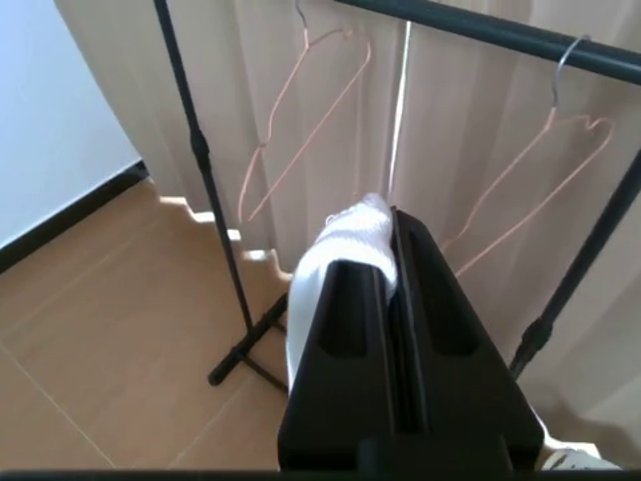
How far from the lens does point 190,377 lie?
151.4 cm

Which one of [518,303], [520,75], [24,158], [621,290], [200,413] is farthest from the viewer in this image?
[24,158]

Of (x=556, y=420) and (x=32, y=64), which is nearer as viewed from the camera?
(x=556, y=420)

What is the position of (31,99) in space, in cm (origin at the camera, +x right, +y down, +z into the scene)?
(-104.4, -51.0, 164.2)

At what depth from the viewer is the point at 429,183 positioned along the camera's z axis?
3.096 feet

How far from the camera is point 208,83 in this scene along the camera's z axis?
1.22 meters

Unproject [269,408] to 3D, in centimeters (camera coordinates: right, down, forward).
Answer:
(-16.6, 53.9, 142.4)

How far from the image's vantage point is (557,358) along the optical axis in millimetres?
1102

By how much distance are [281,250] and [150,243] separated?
0.65 metres

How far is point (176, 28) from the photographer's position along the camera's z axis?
3.712 feet

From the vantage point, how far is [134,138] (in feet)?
6.11

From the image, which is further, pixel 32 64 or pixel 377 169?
pixel 32 64

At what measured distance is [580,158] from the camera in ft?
2.28

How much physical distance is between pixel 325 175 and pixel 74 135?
4.085 feet

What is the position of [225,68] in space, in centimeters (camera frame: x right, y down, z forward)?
(-24.7, -44.4, 114.8)

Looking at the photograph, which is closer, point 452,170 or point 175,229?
point 452,170

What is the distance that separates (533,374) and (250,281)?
106.9cm

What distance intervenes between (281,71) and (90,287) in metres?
1.26

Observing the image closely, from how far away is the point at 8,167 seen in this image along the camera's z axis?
1.69 m

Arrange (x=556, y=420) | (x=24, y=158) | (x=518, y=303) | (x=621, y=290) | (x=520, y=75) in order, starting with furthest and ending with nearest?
(x=24, y=158), (x=556, y=420), (x=518, y=303), (x=621, y=290), (x=520, y=75)

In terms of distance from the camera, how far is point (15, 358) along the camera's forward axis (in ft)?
5.19

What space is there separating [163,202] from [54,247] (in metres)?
0.48

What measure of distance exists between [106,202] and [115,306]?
615 mm
